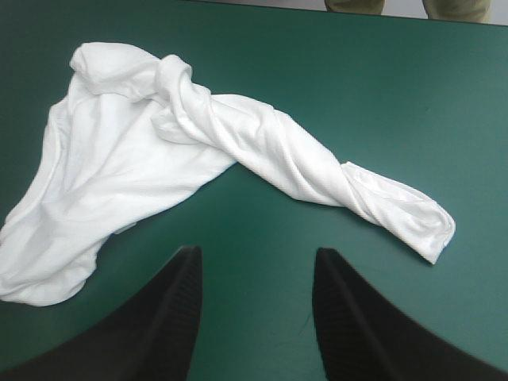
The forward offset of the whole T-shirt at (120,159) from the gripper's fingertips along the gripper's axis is 36.9 centimeters.
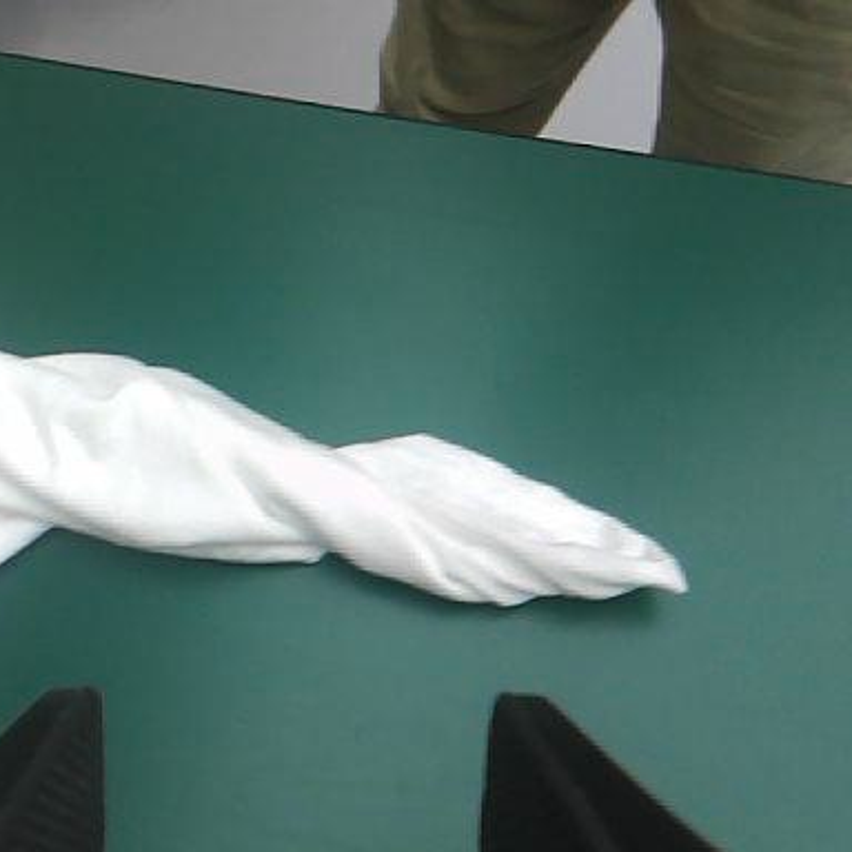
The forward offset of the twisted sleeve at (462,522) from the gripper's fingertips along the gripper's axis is 29.0 centimeters.
